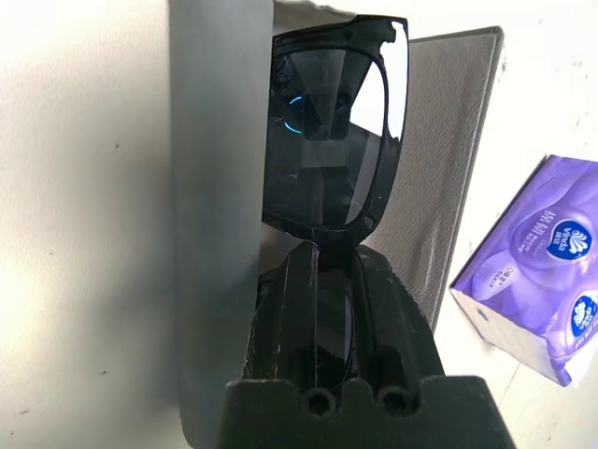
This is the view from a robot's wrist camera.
- the surface at (202, 56) depth (from camera): 95 millimeters.
- the black sunglasses located at (332, 131) depth (from camera): 107 millimeters.
- the surface at (76, 308) depth (from camera): 113 millimeters.
- the surface at (266, 311) depth (from camera): 94 millimeters.
- the surface at (258, 370) depth (from camera): 77 millimeters.
- the surface at (514, 293) depth (from camera): 211 millimeters.
- camera depth of the surface at (124, 328): 125 millimeters.
